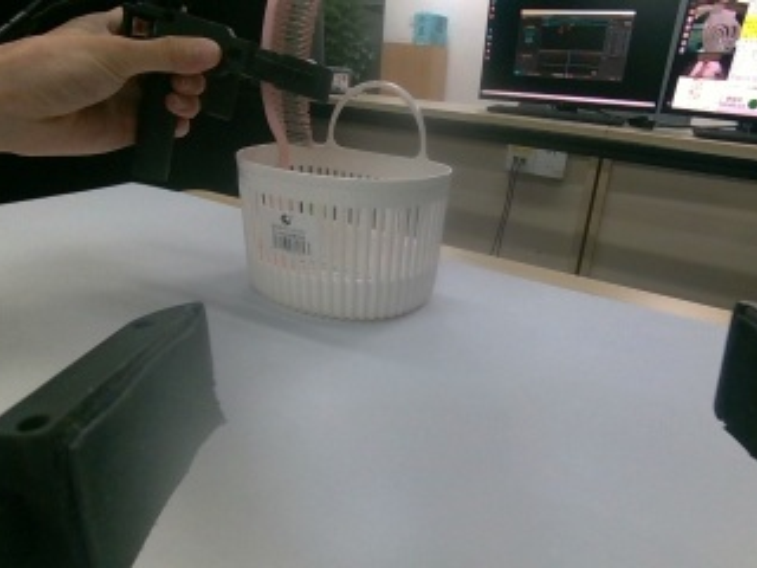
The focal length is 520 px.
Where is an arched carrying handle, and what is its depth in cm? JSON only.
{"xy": [382, 110], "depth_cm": 162.0}
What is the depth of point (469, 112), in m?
1.49
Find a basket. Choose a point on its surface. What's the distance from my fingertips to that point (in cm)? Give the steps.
Where the fingertips would meet: at (458, 313), depth: about 11.2 cm
Basket: at (344, 242), depth: about 33.1 cm
Forward = object depth - fingertip depth = 33.1 - 11.2 = 21.9 cm
Right of the fingertips: about -5.6 cm
Down from the fingertips: about -3.3 cm
Straight-line distance = sqrt(forward^2 + right^2 + down^2) = sqrt(21.9^2 + (-5.6)^2 + (-3.3)^2) = 22.8 cm
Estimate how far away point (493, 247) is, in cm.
162.0
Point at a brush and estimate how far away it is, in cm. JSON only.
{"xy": [294, 121], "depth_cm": 40.0}
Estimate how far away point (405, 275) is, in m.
0.35
